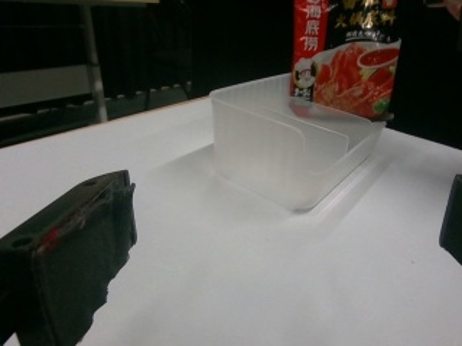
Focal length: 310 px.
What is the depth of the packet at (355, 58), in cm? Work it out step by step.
Actual size ≈ 13.6 cm
Opposite edges: (293, 55), (396, 61)
Apparent size = √((396 − 293)² + (61 − 55)²) = 103 px
Depth = focal length × actual size ÷ apparent size = 310 × 13.6 ÷ 103 = 40.9 cm
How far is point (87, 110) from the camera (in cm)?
211.6
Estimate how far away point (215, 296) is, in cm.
22.6
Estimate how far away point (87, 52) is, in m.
1.599
